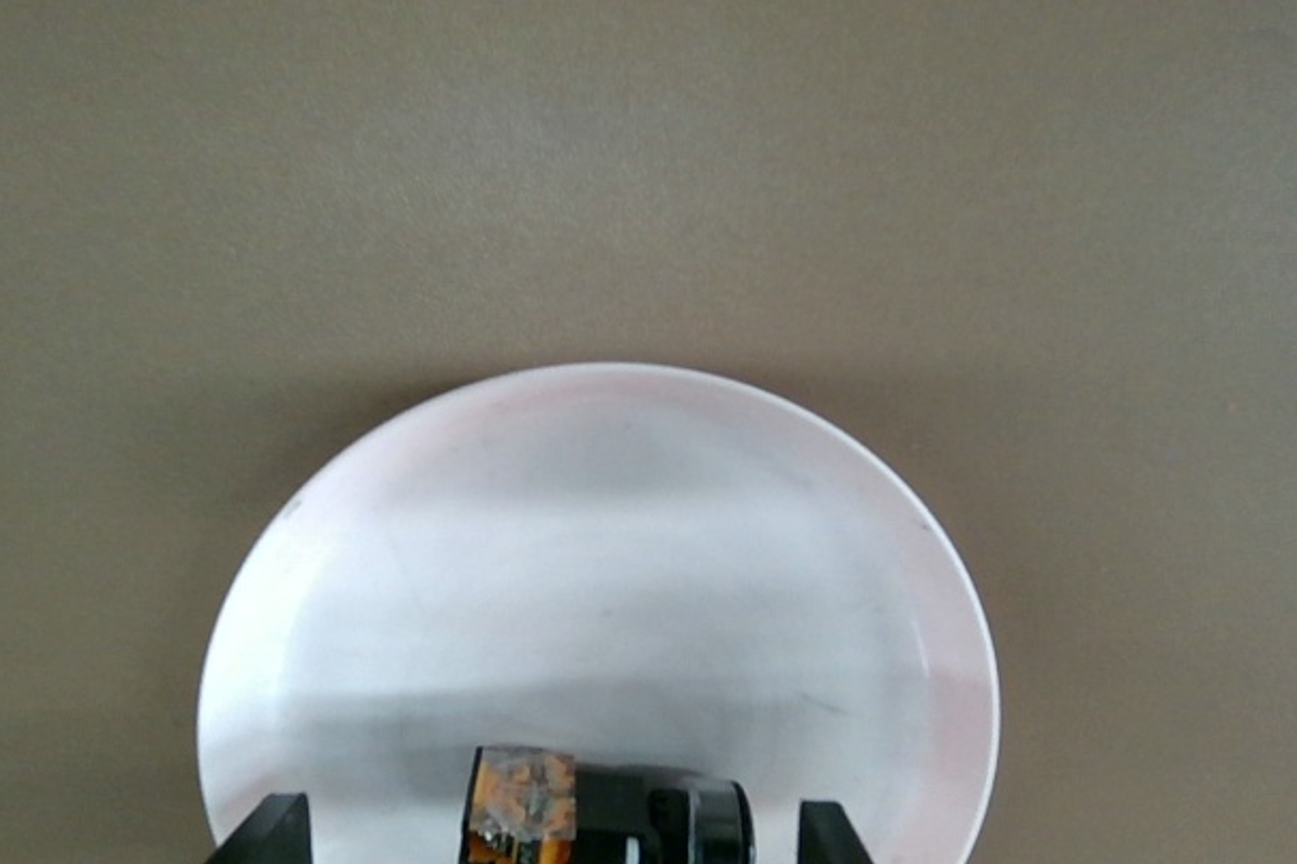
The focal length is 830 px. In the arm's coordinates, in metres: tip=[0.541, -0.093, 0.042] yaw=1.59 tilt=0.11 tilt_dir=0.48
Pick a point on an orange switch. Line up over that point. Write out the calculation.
Orange switch: at (599, 860)
Going straight down, the gripper lands at: (561, 716)
Error right in the picture: about 0.009 m
Error up in the picture: about -0.019 m
Picture right, in the arm's axes = (cos(yaw), sin(yaw)) = (cos(1.59), sin(1.59)) = (-0.019, 1.000)
Picture up, in the arm's axes = (-sin(yaw), cos(yaw)) = (-1.000, -0.019)
Move = error right * picture right + error up * picture up = 0.009 * (-0.019, 1.000) + (-0.019) * (-1.000, -0.019) = (0.019, 0.009) m
Target = tip + move = (0.541, -0.093) + (0.019, 0.009) = (0.560, -0.084) m
Distance to move = sqrt(0.019^2 + 0.009^2) = 0.021 m
Lined up to begin with (within 0.02 m)? 0.021 >= 0.02, so no
